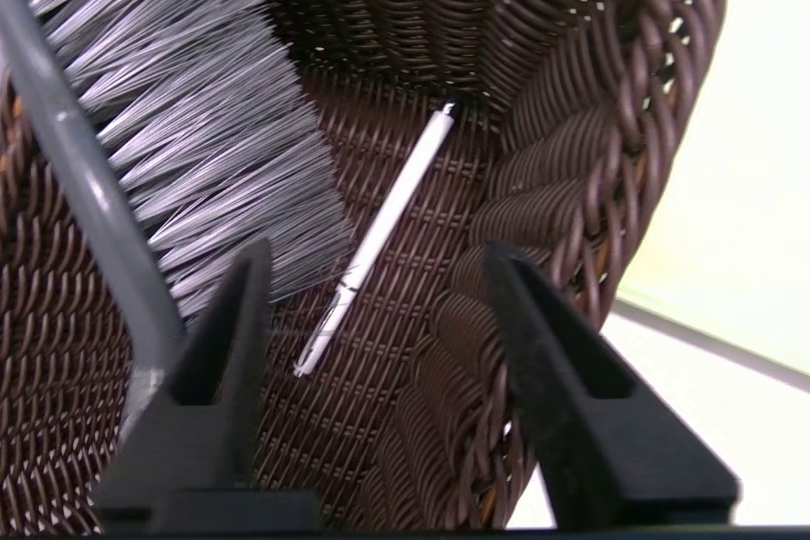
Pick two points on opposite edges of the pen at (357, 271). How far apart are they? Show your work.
Actual size ≈ 14.3 cm
Edge pixels: (299, 377), (452, 102)
Size in the image = √((452 - 299)² + (377 - 102)²) = 315 px
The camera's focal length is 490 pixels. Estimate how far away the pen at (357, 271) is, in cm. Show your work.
Depth = focal length × actual size / size in the image = 490 × 14.3 / 315 = 22.2 cm
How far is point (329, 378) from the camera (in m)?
0.229
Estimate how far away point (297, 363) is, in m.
0.235
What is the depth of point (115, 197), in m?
0.122
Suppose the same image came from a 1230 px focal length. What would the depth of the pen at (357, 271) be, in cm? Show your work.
Depth = focal length × actual size / size in the image = 1230 × 14.3 / 315 = 55.8 cm
